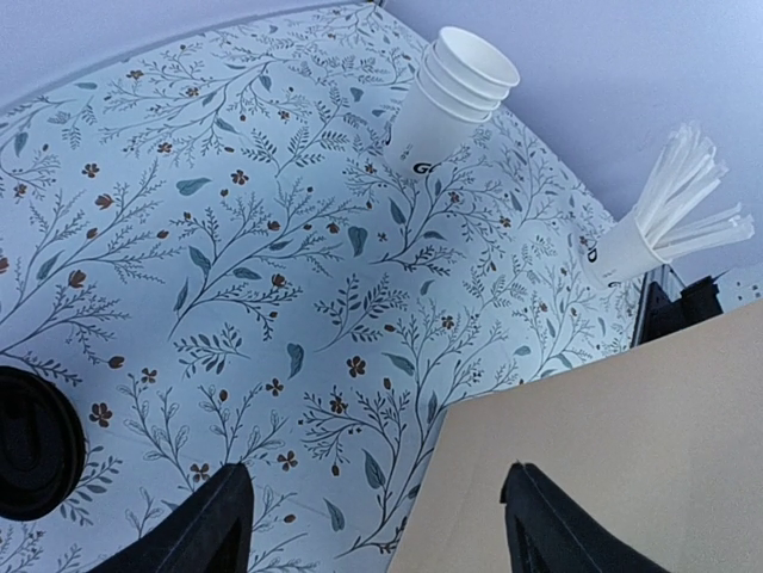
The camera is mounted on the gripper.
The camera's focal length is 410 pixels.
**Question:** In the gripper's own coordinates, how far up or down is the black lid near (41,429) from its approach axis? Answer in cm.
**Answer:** down 6.6 cm

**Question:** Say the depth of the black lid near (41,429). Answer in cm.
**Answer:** approx. 17.2 cm

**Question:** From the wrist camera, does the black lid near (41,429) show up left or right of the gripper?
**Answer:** left

